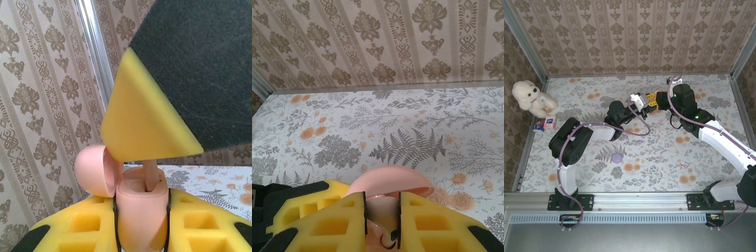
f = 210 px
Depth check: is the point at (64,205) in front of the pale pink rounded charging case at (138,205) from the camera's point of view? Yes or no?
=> No.
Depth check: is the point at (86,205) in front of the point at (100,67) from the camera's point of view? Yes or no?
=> Yes.
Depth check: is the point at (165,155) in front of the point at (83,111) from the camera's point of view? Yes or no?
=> Yes.
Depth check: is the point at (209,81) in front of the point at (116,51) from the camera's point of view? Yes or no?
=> Yes.
